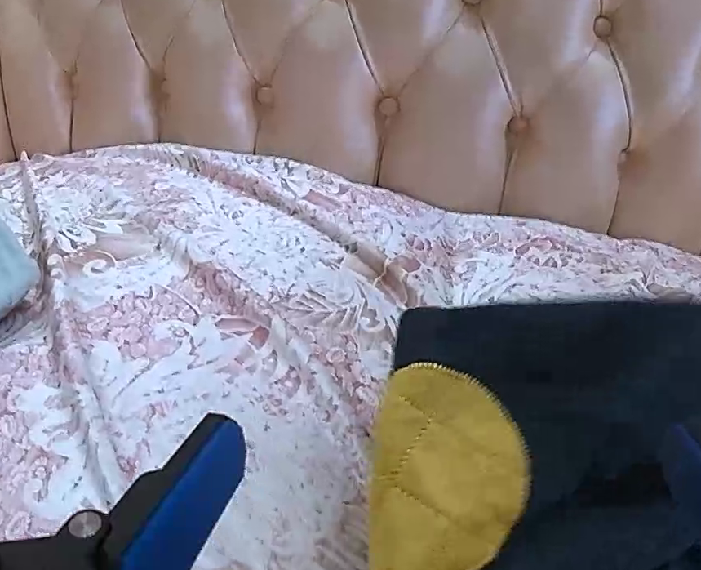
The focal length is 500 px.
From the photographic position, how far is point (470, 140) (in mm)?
458

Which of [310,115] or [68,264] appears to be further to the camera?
[310,115]

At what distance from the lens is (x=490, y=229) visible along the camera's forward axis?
455 mm

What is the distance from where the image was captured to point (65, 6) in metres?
0.420

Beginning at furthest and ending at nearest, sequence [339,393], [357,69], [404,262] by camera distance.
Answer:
[357,69] > [404,262] > [339,393]

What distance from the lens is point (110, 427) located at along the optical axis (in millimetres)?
190

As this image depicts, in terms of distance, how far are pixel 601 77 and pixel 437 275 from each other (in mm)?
253

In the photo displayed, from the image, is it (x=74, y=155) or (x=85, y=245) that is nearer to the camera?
(x=85, y=245)

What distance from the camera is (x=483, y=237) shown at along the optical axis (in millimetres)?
440

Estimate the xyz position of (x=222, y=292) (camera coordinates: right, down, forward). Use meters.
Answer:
(-0.072, 0.004, 0.277)

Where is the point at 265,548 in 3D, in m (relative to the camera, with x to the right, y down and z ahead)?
(-0.035, 0.095, 0.165)

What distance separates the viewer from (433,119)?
0.453m

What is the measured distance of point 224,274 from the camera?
0.285 meters

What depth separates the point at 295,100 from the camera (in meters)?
0.458

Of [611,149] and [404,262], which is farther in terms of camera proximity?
[611,149]

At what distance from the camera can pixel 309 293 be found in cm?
30.0

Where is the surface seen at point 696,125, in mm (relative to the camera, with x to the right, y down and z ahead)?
(347, -169, 409)

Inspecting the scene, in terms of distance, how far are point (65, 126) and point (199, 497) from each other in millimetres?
529

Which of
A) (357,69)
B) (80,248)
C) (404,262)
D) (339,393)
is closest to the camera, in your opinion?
(339,393)

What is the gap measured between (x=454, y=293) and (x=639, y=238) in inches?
10.60

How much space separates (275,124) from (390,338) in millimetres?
279

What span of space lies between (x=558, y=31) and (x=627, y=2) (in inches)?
3.04

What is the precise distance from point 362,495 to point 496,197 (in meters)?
0.367
